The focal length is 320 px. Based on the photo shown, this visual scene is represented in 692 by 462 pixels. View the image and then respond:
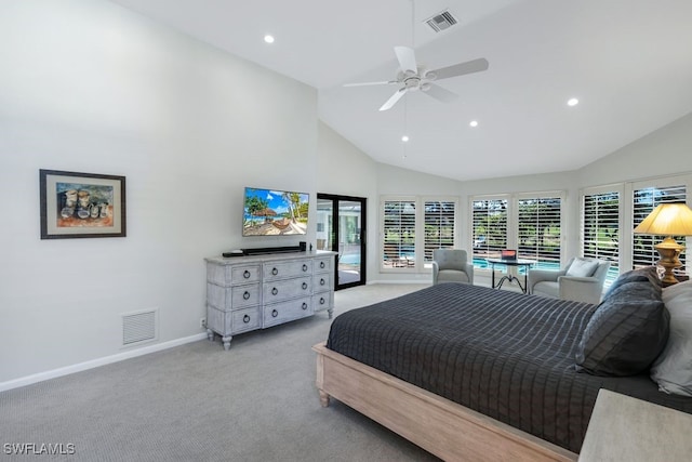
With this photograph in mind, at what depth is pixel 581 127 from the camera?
460 cm

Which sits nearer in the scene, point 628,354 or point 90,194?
point 628,354

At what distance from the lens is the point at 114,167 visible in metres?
3.20

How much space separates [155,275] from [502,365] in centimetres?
344

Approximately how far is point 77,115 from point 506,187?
22.9ft

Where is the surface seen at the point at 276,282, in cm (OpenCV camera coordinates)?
(-86, 64, 396)

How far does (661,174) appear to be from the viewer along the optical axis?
4.52m

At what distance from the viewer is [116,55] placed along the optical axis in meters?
3.20

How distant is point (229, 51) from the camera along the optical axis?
4012 mm

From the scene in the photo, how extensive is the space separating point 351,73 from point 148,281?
3.67 meters

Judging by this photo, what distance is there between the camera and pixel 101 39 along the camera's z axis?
3.11 metres

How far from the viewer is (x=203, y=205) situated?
3.88 m

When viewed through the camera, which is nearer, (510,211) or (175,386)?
(175,386)

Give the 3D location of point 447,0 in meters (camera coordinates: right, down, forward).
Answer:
(0.94, -2.14, 2.98)

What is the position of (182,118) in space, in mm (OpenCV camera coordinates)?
(-1868, -1283, 3656)

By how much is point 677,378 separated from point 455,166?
568cm

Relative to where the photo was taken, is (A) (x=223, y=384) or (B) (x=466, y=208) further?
(B) (x=466, y=208)

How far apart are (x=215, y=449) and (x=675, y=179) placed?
20.2ft

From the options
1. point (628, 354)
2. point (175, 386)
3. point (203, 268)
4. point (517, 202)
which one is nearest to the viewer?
point (628, 354)

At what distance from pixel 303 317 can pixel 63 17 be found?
3.99 m

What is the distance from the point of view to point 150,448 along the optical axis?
2.02 meters

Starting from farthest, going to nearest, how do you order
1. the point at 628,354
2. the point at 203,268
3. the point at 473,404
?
the point at 203,268
the point at 473,404
the point at 628,354

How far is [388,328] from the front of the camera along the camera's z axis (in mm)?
2182
